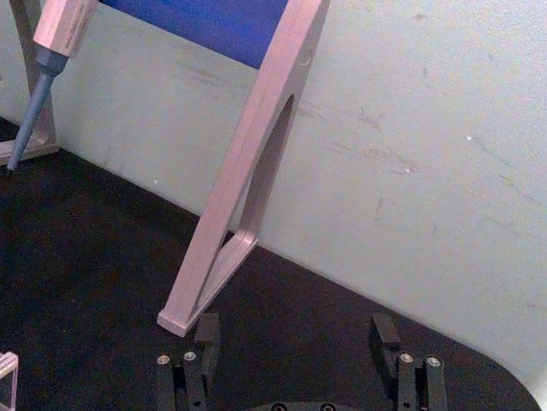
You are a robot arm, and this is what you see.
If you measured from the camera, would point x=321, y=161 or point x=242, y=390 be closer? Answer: Point x=242, y=390.
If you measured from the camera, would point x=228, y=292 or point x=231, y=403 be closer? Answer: Point x=231, y=403.
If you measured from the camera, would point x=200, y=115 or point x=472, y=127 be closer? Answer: Point x=472, y=127.
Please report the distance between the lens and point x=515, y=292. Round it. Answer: Depth: 0.39 m.
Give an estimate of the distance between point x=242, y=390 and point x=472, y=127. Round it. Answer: Estimated: 0.31 m.
